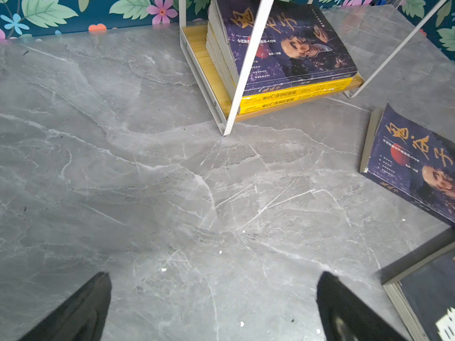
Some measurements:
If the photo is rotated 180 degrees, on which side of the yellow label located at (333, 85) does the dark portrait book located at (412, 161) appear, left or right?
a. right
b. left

b. left

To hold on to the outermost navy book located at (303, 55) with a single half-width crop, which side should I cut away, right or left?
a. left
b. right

a. left

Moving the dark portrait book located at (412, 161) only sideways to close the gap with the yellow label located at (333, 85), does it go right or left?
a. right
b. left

b. left

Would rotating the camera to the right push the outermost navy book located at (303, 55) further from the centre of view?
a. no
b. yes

a. no

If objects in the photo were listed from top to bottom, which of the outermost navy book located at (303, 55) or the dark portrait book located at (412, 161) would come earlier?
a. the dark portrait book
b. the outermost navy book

b. the outermost navy book

